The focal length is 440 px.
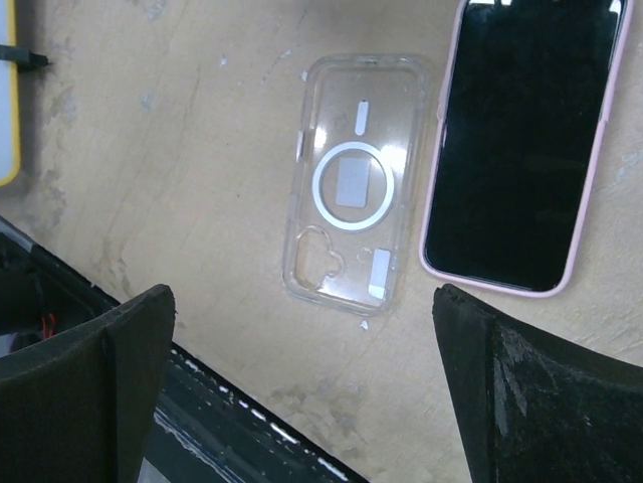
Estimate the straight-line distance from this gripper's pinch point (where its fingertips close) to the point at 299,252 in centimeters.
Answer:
14.8

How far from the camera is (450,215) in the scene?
0.238 metres

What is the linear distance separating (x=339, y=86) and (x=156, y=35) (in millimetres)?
174

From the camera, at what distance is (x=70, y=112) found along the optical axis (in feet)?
1.332

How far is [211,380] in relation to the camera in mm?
342

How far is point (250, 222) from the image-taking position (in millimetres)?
314

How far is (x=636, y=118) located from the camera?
0.673 feet

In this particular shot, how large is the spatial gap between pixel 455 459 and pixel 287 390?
0.389 ft

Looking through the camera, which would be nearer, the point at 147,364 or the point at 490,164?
the point at 147,364

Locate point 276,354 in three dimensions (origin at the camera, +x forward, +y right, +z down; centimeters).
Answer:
(31.2, -3.2, 8.2)

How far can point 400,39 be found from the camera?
254mm

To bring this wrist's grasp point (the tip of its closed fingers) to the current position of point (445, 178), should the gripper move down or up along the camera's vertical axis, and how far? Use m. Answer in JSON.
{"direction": "up", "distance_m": 0.052}

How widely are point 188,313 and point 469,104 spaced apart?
257mm

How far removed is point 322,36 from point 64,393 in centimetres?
25.8

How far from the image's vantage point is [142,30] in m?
0.353

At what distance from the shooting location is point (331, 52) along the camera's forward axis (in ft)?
0.903

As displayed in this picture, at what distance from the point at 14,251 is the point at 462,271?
17.87 inches

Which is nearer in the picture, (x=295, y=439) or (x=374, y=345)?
(x=374, y=345)

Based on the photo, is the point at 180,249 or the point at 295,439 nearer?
the point at 295,439

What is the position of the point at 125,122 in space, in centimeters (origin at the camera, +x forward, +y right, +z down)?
(37.0, -16.9, -10.2)

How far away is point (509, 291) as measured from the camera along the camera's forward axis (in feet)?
0.749

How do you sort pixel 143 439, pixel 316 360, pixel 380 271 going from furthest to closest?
pixel 316 360
pixel 380 271
pixel 143 439

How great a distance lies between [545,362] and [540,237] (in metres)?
0.153

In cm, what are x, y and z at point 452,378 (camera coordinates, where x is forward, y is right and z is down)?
(13.0, 3.9, 4.1)

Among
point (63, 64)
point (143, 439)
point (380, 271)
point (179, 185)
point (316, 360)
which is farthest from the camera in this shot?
point (63, 64)

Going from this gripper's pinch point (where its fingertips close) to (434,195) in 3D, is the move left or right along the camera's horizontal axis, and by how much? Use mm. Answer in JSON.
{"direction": "right", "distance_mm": 68}

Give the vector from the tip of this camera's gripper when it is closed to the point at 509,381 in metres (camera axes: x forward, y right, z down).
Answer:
(-0.055, 0.047, 0.013)
